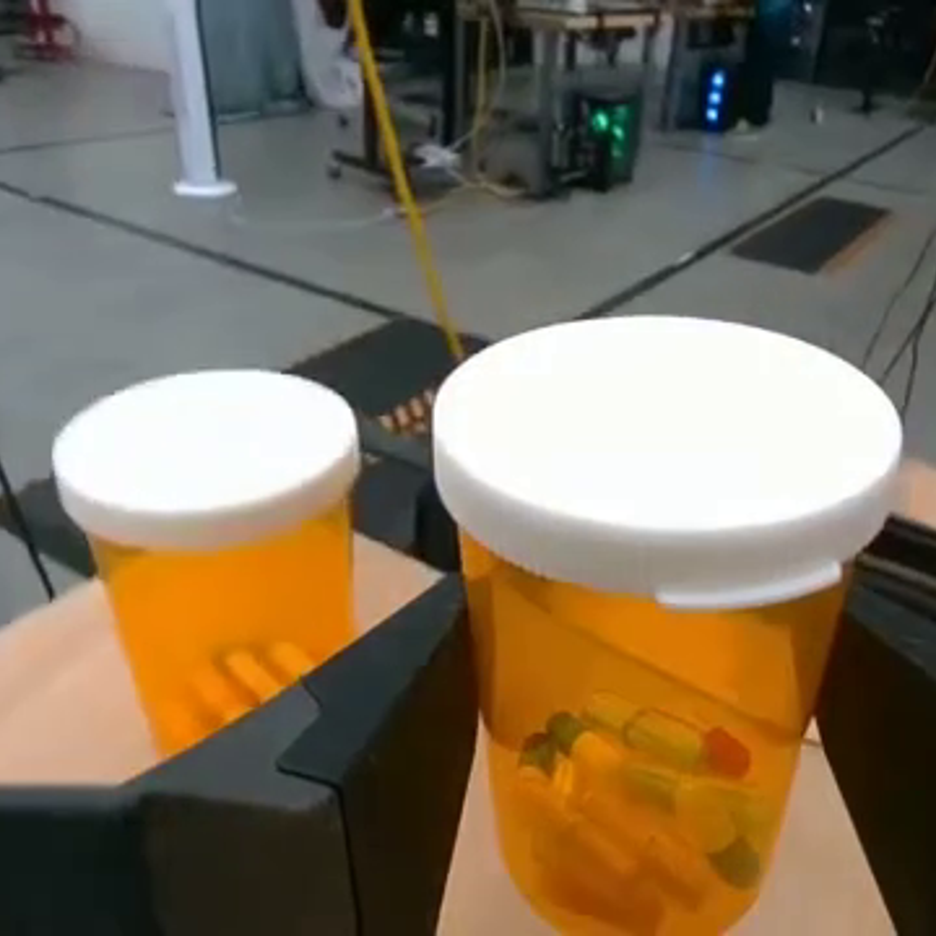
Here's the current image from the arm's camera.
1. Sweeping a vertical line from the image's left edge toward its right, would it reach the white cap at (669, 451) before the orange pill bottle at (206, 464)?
no
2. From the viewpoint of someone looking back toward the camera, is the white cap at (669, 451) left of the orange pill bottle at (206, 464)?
yes
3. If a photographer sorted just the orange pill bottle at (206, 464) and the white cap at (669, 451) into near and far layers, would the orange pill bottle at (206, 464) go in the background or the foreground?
the background
